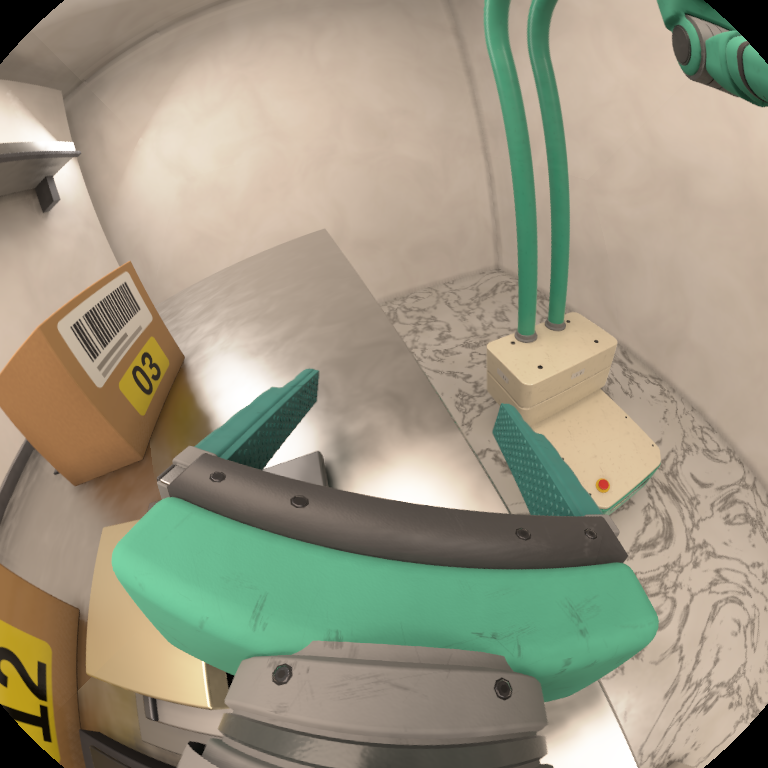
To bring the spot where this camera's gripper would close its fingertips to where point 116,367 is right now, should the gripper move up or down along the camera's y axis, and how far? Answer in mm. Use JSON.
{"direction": "up", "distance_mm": 30}

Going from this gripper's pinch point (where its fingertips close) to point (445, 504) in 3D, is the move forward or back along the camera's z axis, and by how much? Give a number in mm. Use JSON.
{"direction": "back", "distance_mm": 57}

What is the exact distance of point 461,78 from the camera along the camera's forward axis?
4.281 ft

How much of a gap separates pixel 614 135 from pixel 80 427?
1.886 metres

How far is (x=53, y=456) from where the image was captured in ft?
0.620

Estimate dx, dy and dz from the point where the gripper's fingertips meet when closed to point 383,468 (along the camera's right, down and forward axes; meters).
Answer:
(-0.017, 0.038, -0.030)

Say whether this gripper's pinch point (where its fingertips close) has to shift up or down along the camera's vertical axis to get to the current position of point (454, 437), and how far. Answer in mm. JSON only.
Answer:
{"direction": "down", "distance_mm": 20}

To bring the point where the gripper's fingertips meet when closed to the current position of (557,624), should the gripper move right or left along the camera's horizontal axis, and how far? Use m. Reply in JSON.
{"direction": "right", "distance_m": 0.017}

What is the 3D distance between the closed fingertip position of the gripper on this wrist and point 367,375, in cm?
5.5

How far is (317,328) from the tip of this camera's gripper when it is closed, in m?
0.175

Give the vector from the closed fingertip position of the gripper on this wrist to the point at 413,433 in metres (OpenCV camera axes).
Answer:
(0.002, 0.019, -0.015)

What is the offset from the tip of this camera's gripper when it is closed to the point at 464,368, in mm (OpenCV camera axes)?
(396, -92, 1299)

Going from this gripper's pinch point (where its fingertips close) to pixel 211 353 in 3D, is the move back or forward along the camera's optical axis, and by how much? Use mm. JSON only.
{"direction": "forward", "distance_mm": 158}

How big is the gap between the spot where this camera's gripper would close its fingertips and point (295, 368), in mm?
130

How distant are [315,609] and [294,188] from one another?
212.6cm

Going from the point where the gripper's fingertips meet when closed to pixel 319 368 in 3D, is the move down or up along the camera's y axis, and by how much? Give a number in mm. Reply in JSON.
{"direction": "up", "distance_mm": 27}

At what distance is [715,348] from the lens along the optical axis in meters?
0.715

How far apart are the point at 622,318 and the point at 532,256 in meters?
1.051

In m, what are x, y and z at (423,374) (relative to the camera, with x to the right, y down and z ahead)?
(0.031, -0.007, 0.233)

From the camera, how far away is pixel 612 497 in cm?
63.1
